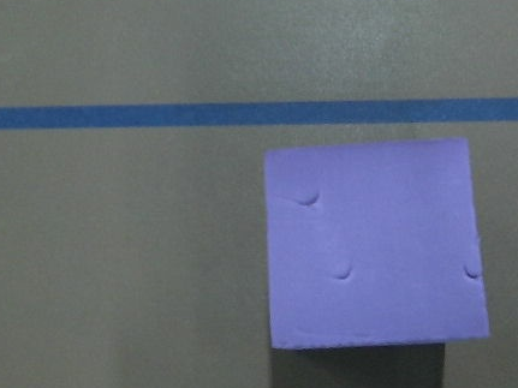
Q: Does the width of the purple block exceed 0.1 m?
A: Nope.
